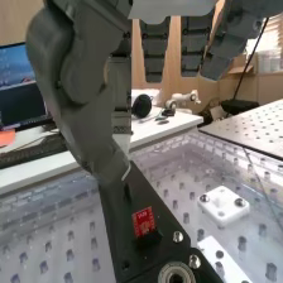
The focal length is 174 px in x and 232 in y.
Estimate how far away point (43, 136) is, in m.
1.036
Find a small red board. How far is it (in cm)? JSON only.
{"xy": [143, 221], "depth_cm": 16.3}
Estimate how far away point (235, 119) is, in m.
0.448
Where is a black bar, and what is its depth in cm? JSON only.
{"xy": [124, 253], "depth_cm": 15.6}
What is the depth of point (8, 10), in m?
2.168
